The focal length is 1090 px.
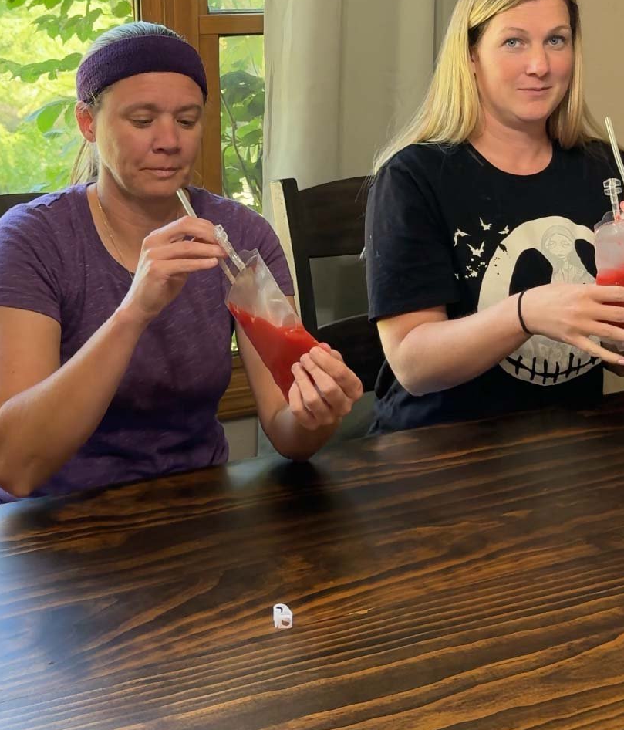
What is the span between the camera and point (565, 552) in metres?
1.01

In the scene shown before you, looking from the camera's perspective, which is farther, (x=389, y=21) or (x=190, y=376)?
(x=389, y=21)

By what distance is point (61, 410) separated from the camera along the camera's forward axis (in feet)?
4.02

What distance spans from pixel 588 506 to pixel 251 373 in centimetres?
53

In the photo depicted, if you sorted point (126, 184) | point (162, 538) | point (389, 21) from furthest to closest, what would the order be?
point (389, 21) > point (126, 184) > point (162, 538)

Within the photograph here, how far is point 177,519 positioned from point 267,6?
1.28m

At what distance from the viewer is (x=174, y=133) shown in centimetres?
135

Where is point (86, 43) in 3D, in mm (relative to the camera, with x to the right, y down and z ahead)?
(-446, -635, 2143)

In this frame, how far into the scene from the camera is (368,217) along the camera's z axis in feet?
5.48

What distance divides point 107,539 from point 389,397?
753 millimetres

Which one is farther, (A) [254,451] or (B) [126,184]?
(A) [254,451]

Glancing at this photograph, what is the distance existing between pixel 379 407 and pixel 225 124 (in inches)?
32.7

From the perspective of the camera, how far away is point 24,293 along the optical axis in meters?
1.31

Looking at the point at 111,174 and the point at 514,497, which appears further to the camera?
the point at 111,174

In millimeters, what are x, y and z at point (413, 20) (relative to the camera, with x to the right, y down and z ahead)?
(200, -682, 2139)

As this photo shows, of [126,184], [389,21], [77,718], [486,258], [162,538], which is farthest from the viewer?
[389,21]

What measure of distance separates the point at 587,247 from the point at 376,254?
1.06 feet

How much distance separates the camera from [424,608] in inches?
35.9

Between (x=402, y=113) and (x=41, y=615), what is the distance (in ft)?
5.01

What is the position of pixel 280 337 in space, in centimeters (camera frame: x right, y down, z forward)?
(-3, -3, 116)

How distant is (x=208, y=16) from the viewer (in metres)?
2.15

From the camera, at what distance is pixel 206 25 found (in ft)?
7.08

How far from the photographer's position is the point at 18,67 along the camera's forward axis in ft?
7.00
